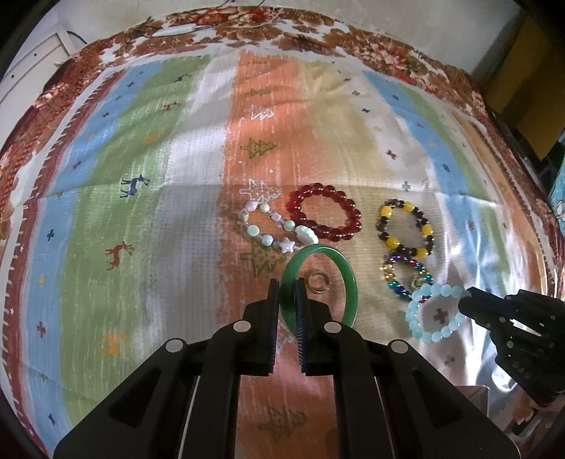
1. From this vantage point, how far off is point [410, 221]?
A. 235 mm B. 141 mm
A
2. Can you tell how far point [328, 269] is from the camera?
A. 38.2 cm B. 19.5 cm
B
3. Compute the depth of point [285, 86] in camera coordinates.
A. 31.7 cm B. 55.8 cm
A
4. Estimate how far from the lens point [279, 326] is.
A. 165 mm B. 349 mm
A
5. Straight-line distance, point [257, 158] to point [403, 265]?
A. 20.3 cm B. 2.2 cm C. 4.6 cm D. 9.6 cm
A
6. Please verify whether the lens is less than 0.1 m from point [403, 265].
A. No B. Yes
A
